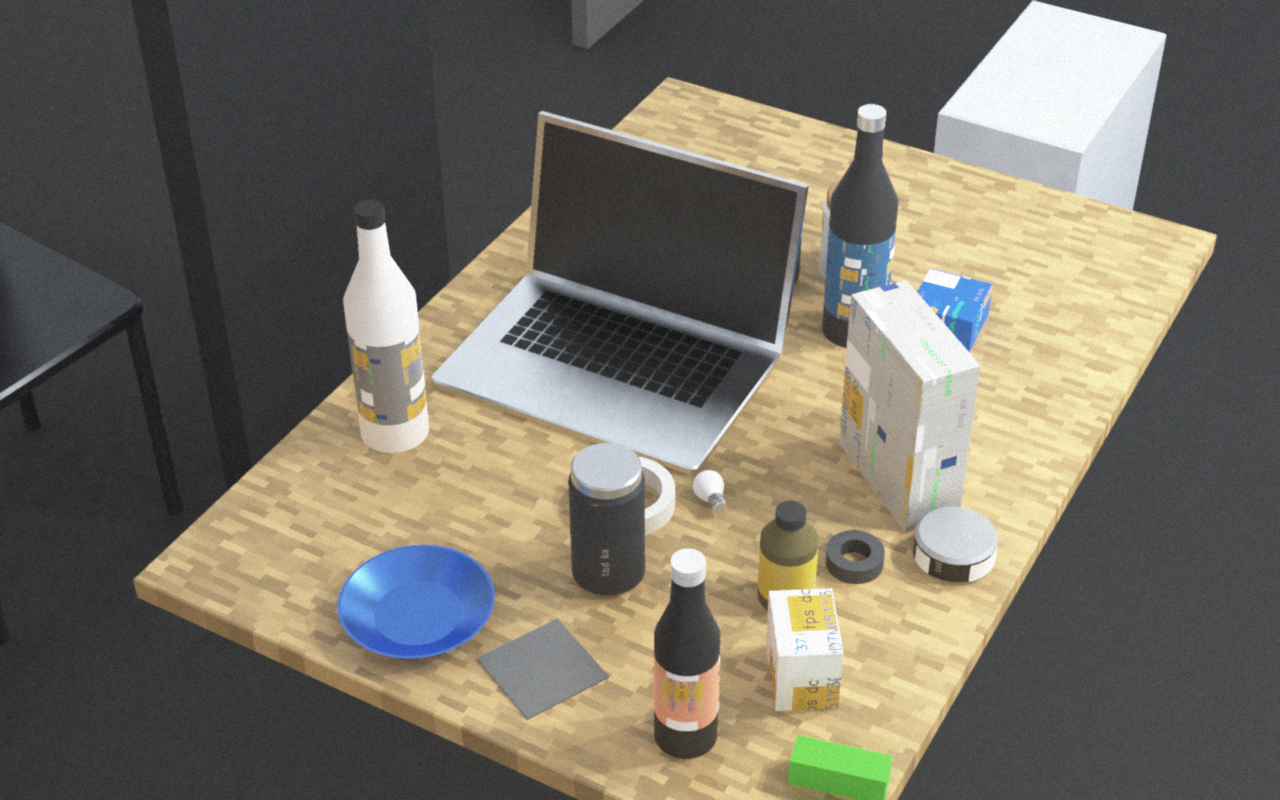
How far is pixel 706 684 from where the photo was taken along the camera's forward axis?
5.726ft

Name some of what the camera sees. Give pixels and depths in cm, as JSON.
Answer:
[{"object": "bulb", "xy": [710, 490], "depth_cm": 204.7}]

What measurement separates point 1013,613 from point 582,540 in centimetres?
146.9

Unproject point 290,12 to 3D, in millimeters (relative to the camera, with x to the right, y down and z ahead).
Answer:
(-527, -584, 2912)

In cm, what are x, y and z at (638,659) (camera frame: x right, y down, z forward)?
(-0.1, 25.5, 190.0)

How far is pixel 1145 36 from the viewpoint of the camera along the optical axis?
132.27 inches

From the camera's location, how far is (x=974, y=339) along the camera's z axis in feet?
7.448

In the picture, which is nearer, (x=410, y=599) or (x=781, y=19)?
(x=410, y=599)

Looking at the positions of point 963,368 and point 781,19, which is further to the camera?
point 781,19

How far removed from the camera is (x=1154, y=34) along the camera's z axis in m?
3.365

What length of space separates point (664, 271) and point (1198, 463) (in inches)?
62.25

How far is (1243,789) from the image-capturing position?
292.6cm

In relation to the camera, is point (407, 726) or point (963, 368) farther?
point (407, 726)

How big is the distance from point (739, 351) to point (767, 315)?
2.12 inches

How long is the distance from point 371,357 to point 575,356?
28.6cm

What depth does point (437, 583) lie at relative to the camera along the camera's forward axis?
197.5cm

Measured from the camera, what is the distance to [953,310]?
2248 mm

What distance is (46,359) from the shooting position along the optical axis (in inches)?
118.15
